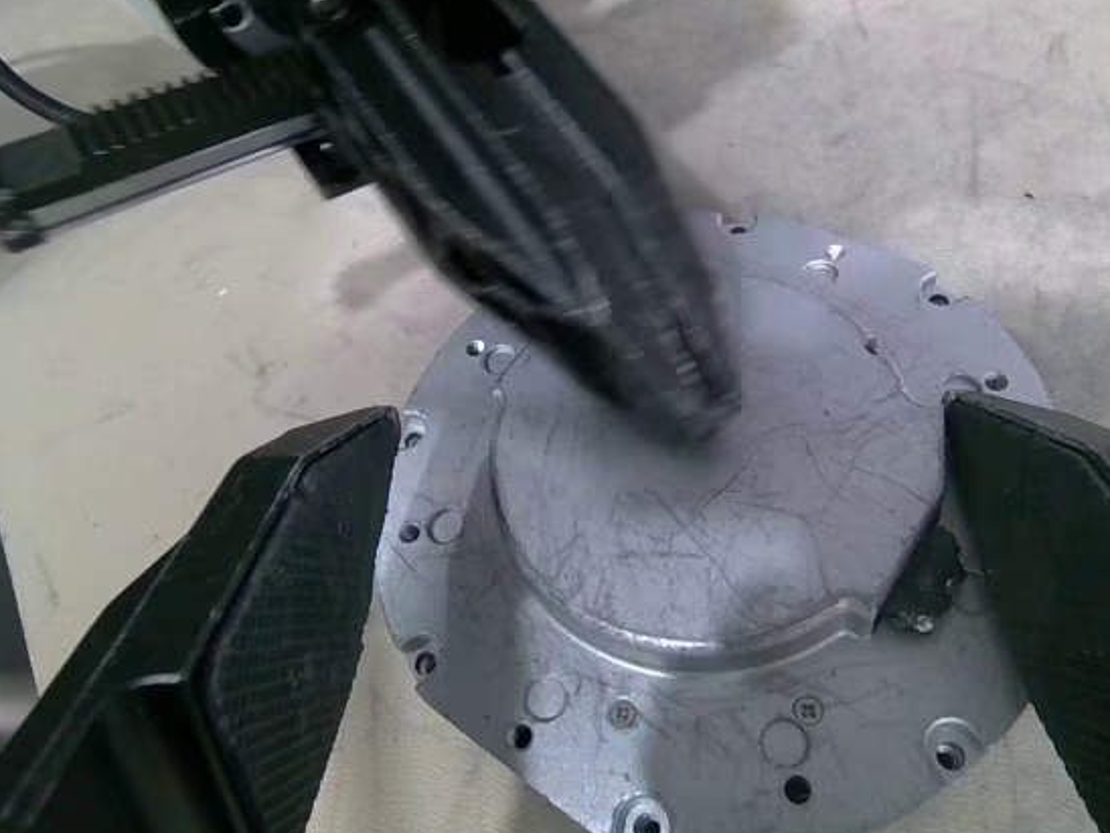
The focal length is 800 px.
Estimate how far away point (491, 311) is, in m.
0.103
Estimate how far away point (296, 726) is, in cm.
7.2
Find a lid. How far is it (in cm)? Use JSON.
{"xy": [734, 582], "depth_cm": 8.9}
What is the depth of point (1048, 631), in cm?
7.9
